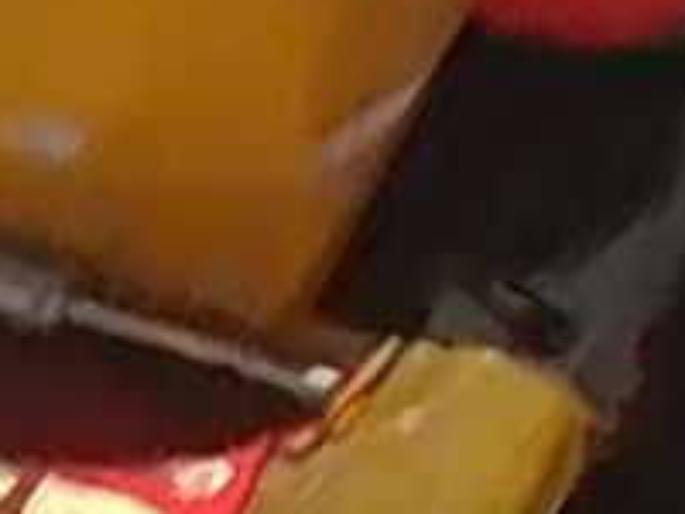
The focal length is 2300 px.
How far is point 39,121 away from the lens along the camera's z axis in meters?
0.456

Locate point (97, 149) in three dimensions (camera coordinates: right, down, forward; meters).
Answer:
(-0.049, -0.022, 0.458)

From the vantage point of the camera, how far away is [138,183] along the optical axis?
46.1cm

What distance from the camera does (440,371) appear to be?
49.3cm

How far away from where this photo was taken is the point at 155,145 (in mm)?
453

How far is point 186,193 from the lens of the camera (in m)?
0.459

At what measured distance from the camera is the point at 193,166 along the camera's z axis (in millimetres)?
454

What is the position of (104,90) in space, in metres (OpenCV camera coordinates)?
(-0.046, -0.033, 0.447)

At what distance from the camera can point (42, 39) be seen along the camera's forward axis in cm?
44.3

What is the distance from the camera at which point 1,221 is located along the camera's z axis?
0.480 metres

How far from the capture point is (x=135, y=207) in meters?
0.465
